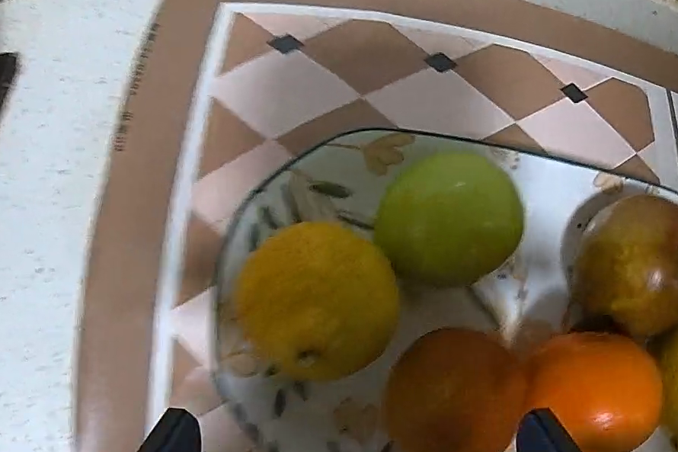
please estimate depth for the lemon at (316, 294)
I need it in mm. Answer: approximately 143 mm
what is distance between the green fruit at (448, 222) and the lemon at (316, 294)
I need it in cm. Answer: approximately 5.3 cm
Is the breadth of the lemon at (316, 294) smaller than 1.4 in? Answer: no
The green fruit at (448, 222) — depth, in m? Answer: approximately 0.159 m
